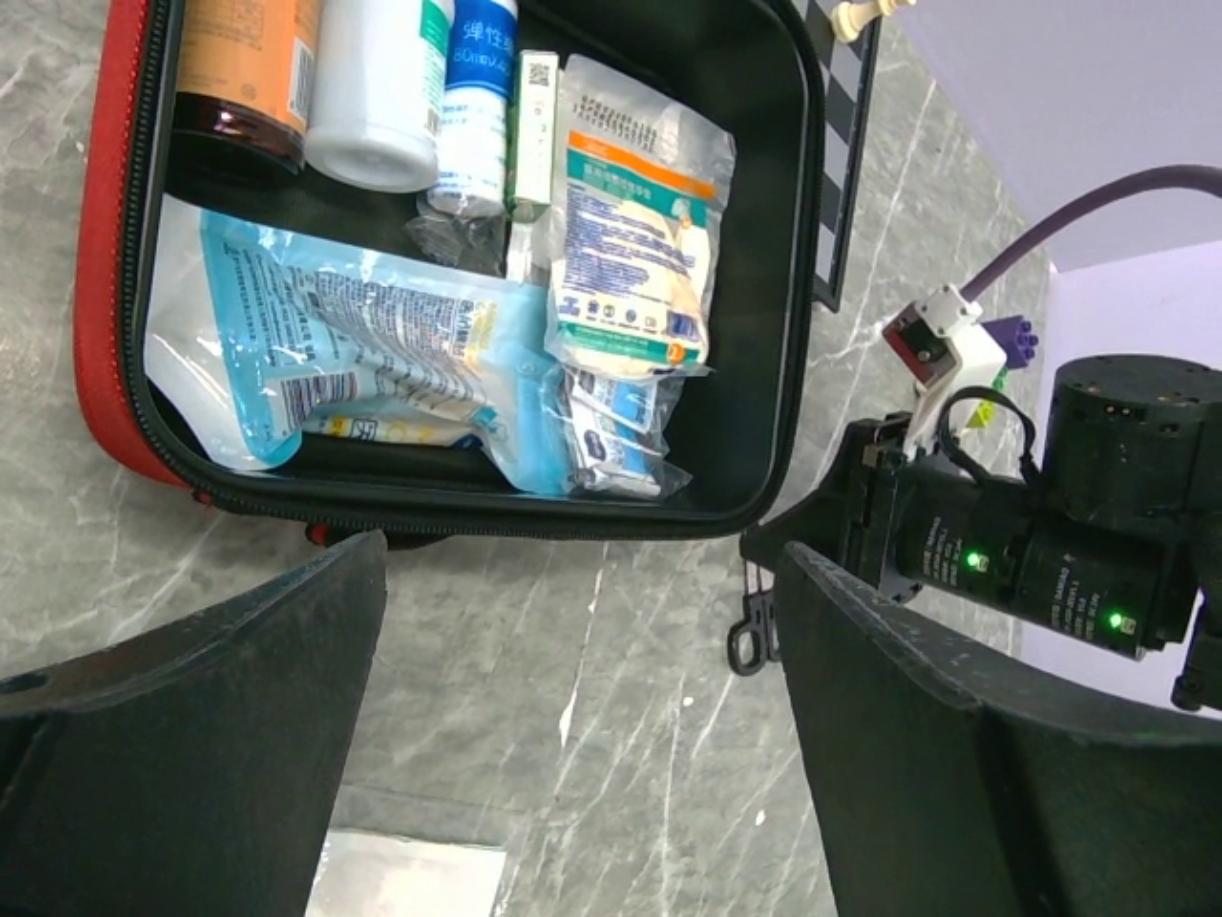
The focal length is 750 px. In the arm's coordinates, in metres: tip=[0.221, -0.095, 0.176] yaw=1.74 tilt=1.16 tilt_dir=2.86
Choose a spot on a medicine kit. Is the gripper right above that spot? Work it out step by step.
Medicine kit: at (312, 348)
Spot straight below the gripper: (269, 537)
Error right in the image ≈ -0.007 m (measured parallel to the ground, though from here the point appears right of the landing spot)
Error up in the image ≈ 0.061 m
Image right, in the arm's axes = (cos(yaw), sin(yaw)) = (cos(1.74), sin(1.74)) = (-0.168, 0.986)
Image up, in the arm's axes = (-sin(yaw), cos(yaw)) = (-0.986, -0.168)
Move = error right * image right + error up * image up = -0.007 * (-0.168, 0.986) + 0.061 * (-0.986, -0.168) = (-0.059, -0.017) m
Target = tip + move = (0.221, -0.095) + (-0.059, -0.017) = (0.162, -0.112) m
Distance to move = sqrt((-0.059)^2 + (-0.017)^2) = 0.061 m
Lined up (within 0.02 m)? 0.061 >= 0.02, so no
